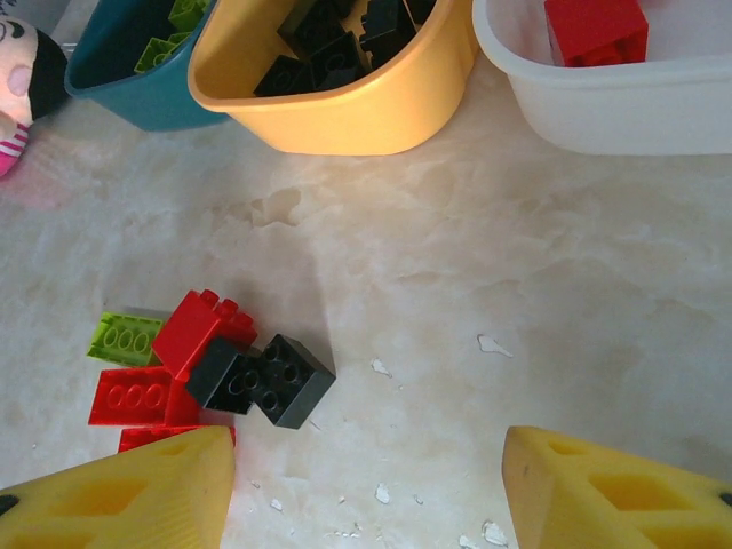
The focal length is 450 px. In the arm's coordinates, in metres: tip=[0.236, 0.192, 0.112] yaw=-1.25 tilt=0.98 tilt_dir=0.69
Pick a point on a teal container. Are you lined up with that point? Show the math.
Teal container: at (153, 100)
Spot straight below the gripper: (488, 467)
Gap right in the picture ~ -0.193 m
Gap up in the picture ~ 0.240 m
Picture right, in the arm's axes = (cos(yaw), sin(yaw)) = (cos(-1.25), sin(-1.25)) = (0.315, -0.949)
Picture up, in the arm's axes = (-sin(yaw), cos(yaw)) = (0.949, 0.315)
Move = gap right * picture right + gap up * picture up = -0.193 * (0.315, -0.949) + 0.240 * (0.949, 0.315) = (0.167, 0.259) m
New position = tip + move = (0.236, 0.192) + (0.167, 0.259) = (0.403, 0.451) m
Distance to move = sqrt(0.167**2 + 0.259**2) = 0.308 m
Lined up (within 0.02 m)? 0.308 >= 0.02, so no
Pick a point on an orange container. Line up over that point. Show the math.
Orange container: at (392, 109)
Spot straight below the gripper: (488, 467)
Gap right in the picture ~ -0.015 m
Gap up in the picture ~ 0.152 m
Picture right, in the arm's axes = (cos(yaw), sin(yaw)) = (cos(-1.25), sin(-1.25)) = (0.315, -0.949)
Picture up, in the arm's axes = (-sin(yaw), cos(yaw)) = (0.949, 0.315)
Move = gap right * picture right + gap up * picture up = -0.015 * (0.315, -0.949) + 0.152 * (0.949, 0.315) = (0.140, 0.062) m
New position = tip + move = (0.236, 0.192) + (0.140, 0.062) = (0.376, 0.254) m
Distance to move = sqrt(0.140**2 + 0.062**2) = 0.153 m
Lined up before the move (within 0.02 m)? 0.153 >= 0.02, so no
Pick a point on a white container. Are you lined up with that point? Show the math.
White container: at (661, 105)
Spot straight below the gripper: (488, 467)
Gap right in the picture ~ 0.082 m
Gap up in the picture ~ 0.109 m
Picture right, in the arm's axes = (cos(yaw), sin(yaw)) = (cos(-1.25), sin(-1.25)) = (0.315, -0.949)
Picture up, in the arm's axes = (-sin(yaw), cos(yaw)) = (0.949, 0.315)
Move = gap right * picture right + gap up * picture up = 0.082 * (0.315, -0.949) + 0.109 * (0.949, 0.315) = (0.129, -0.043) m
New position = tip + move = (0.236, 0.192) + (0.129, -0.043) = (0.365, 0.149) m
Distance to move = sqrt(0.129**2 + (-0.043)**2) = 0.136 m
Lined up (within 0.02 m)? 0.136 >= 0.02, so no
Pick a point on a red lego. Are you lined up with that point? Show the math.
Red lego: at (593, 33)
Spot straight below the gripper: (488, 467)
Gap right in the picture ~ 0.072 m
Gap up in the picture ~ 0.164 m
Picture right, in the arm's axes = (cos(yaw), sin(yaw)) = (cos(-1.25), sin(-1.25)) = (0.315, -0.949)
Picture up, in the arm's axes = (-sin(yaw), cos(yaw)) = (0.949, 0.315)
Move = gap right * picture right + gap up * picture up = 0.072 * (0.315, -0.949) + 0.164 * (0.949, 0.315) = (0.178, -0.017) m
New position = tip + move = (0.236, 0.192) + (0.178, -0.017) = (0.414, 0.175) m
Distance to move = sqrt(0.178**2 + (-0.017)**2) = 0.179 m
Lined up (within 0.02 m)? 0.179 >= 0.02, so no
